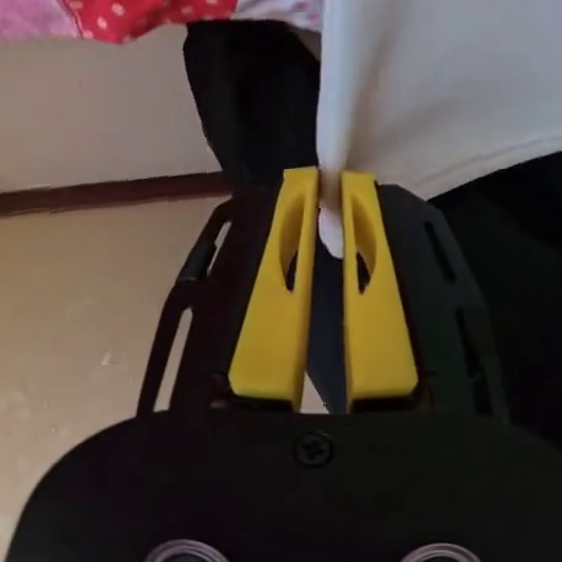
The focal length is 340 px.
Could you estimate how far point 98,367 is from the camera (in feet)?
2.404

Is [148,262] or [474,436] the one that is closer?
[474,436]

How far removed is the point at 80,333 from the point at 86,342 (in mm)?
29

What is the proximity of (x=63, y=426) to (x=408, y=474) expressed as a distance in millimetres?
815

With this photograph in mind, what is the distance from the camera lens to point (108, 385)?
0.716m

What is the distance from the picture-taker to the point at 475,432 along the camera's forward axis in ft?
0.176

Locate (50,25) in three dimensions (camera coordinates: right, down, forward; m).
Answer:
(-0.161, -0.150, 0.157)

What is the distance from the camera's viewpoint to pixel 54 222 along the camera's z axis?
945 millimetres

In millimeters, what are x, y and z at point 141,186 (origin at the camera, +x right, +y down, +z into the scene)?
(-456, -279, 1044)

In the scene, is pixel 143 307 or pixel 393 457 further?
pixel 143 307

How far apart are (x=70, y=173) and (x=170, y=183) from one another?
330 mm

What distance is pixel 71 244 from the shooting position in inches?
35.97

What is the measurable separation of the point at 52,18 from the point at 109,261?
82.3cm

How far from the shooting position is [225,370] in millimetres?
72

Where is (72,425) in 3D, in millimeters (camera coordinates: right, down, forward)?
(-434, 327, 649)

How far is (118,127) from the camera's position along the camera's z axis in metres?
0.855

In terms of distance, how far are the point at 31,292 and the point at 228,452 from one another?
3.241 feet

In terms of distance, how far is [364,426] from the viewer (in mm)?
58

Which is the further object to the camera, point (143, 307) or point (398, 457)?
point (143, 307)

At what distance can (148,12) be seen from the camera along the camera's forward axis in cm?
15.7

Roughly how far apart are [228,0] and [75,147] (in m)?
0.936
